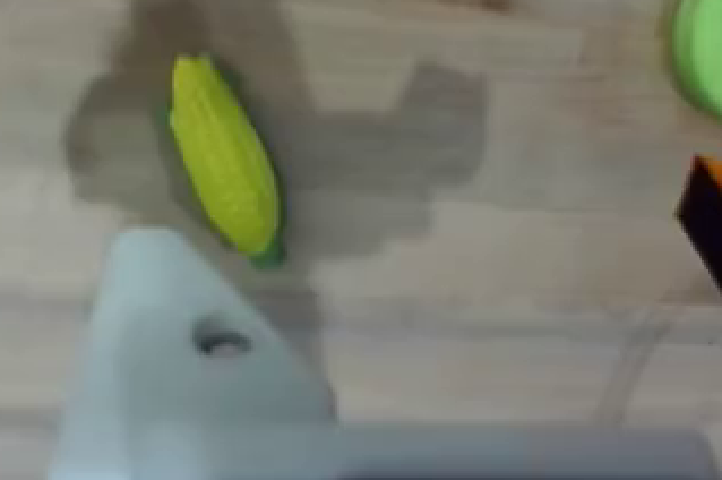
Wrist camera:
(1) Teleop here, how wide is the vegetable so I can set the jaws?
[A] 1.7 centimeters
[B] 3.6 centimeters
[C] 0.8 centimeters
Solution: [B] 3.6 centimeters
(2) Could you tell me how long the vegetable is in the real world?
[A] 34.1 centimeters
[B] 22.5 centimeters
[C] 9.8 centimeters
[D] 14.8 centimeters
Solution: [C] 9.8 centimeters
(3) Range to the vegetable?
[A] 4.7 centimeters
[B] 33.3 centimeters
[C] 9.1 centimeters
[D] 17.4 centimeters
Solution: [B] 33.3 centimeters
